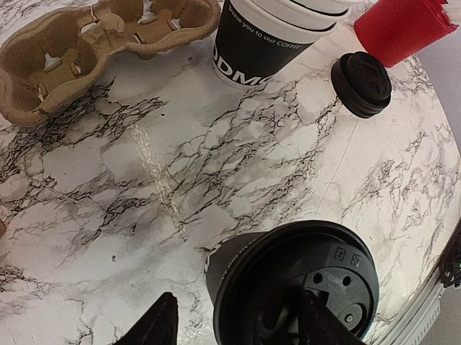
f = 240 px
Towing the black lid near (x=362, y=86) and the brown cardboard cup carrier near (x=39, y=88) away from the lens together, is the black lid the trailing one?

No

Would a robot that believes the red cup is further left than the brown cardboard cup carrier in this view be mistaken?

Yes

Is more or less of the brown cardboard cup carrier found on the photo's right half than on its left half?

Less

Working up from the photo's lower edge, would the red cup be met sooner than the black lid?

No

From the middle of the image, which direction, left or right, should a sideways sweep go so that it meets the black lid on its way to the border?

Right

